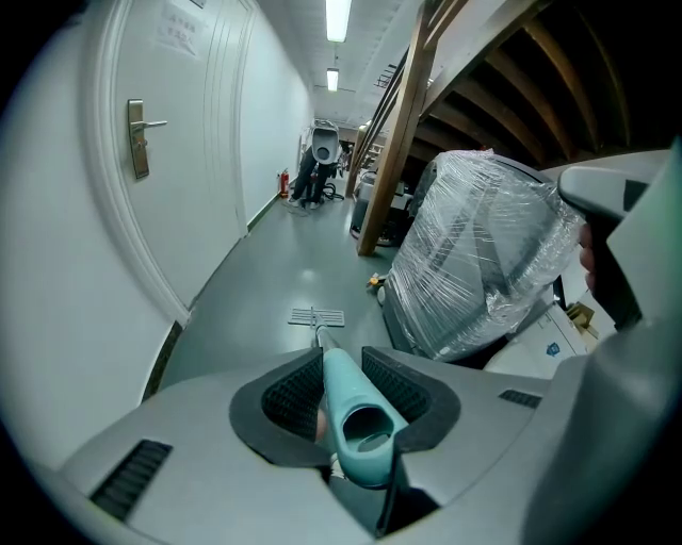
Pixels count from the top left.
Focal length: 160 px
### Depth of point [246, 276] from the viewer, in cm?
Roughly 133.1 cm.

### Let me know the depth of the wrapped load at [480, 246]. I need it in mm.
Approximately 529 mm.

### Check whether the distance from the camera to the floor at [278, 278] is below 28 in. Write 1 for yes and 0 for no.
0

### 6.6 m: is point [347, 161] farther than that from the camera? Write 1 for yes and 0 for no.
0

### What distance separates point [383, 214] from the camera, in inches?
I'd estimate 59.9 in.

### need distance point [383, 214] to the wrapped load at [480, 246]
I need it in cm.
About 110.4 cm.

